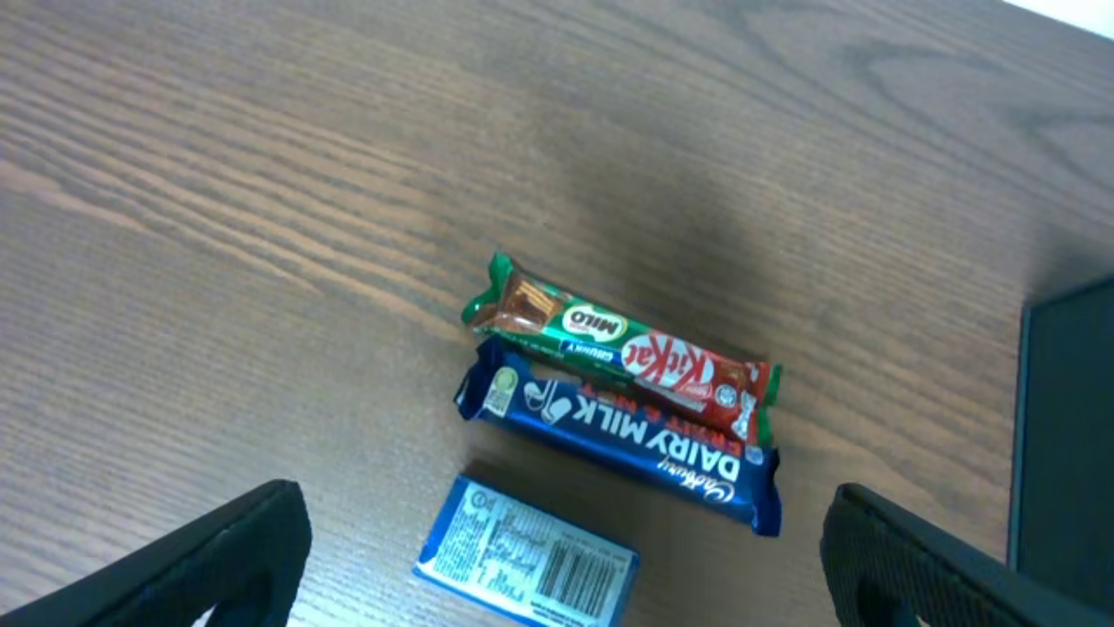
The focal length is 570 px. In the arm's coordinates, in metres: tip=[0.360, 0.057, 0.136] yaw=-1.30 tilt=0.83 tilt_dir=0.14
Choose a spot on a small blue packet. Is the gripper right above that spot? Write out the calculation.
Small blue packet: at (528, 552)
Where the gripper would land: (509, 521)
Offset right in the picture ≈ 0.007 m
Offset up in the picture ≈ -0.011 m
Picture right, in the arm's axes = (cos(yaw), sin(yaw)) = (cos(-1.30), sin(-1.30)) = (0.267, -0.964)
Picture up, in the arm's axes = (-sin(yaw), cos(yaw)) = (0.964, 0.267)
Move = offset right * picture right + offset up * picture up = 0.007 * (0.267, -0.964) + (-0.011) * (0.964, 0.267) = (-0.009, -0.010) m
New position = tip + move = (0.360, 0.057) + (-0.009, -0.010) = (0.351, 0.047) m
Distance to move = sqrt((-0.009)^2 + (-0.010)^2) = 0.013 m
Lined up (within 0.02 m)? 0.013 < 0.02, so yes
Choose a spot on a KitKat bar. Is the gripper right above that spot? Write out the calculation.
KitKat bar: at (629, 354)
Where the gripper would land: (509, 521)
Offset right in the picture ≈ 0.047 m
Offset up in the picture ≈ 0.067 m
Picture right, in the arm's axes = (cos(yaw), sin(yaw)) = (cos(-1.30), sin(-1.30)) = (0.267, -0.964)
Picture up, in the arm's axes = (-sin(yaw), cos(yaw)) = (0.964, 0.267)
Move = offset right * picture right + offset up * picture up = 0.047 * (0.267, -0.964) + 0.067 * (0.964, 0.267) = (0.077, -0.027) m
New position = tip + move = (0.360, 0.057) + (0.077, -0.027) = (0.437, 0.030) m
Distance to move = sqrt(0.077^2 + (-0.027)^2) = 0.082 m
Lined up (within 0.02 m)? 0.082 >= 0.02, so no
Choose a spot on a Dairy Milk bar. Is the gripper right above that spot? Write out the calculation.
Dairy Milk bar: at (620, 434)
Where the gripper would land: (509, 521)
Offset right in the picture ≈ 0.044 m
Offset up in the picture ≈ 0.034 m
Picture right, in the arm's axes = (cos(yaw), sin(yaw)) = (cos(-1.30), sin(-1.30)) = (0.267, -0.964)
Picture up, in the arm's axes = (-sin(yaw), cos(yaw)) = (0.964, 0.267)
Move = offset right * picture right + offset up * picture up = 0.044 * (0.267, -0.964) + 0.034 * (0.964, 0.267) = (0.045, -0.033) m
New position = tip + move = (0.360, 0.057) + (0.045, -0.033) = (0.405, 0.024) m
Distance to move = sqrt(0.045^2 + (-0.033)^2) = 0.056 m
Lined up (within 0.02 m)? 0.056 >= 0.02, so no
